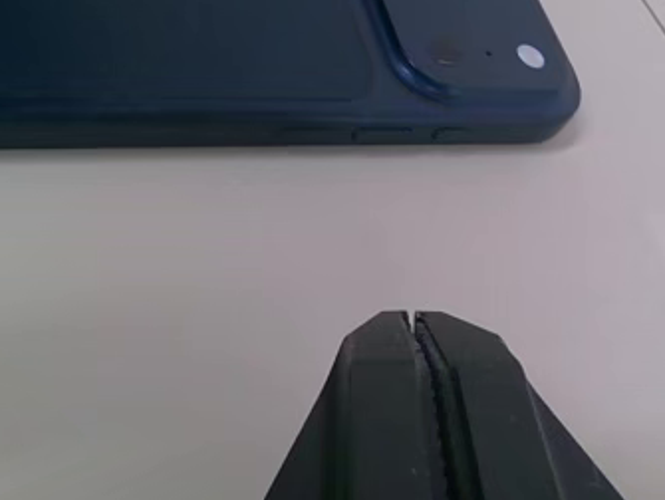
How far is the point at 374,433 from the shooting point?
66 mm

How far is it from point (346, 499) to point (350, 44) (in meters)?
0.144

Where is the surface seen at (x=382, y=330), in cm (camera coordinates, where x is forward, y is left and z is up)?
(8.6, -0.5, -0.9)

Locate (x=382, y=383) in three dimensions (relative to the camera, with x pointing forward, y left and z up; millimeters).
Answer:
(73, -5, -13)

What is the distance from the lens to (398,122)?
18.1cm

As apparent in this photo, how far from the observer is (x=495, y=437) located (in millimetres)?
66

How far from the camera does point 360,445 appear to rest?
6.5 cm

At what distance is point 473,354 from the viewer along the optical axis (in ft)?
0.255

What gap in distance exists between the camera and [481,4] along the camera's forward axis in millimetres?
206

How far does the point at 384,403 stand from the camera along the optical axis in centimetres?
7.0

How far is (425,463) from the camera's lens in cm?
6.4

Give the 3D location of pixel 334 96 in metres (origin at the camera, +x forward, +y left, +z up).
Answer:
(0.177, -0.001, 0.034)

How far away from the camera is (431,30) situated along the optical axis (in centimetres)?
19.4
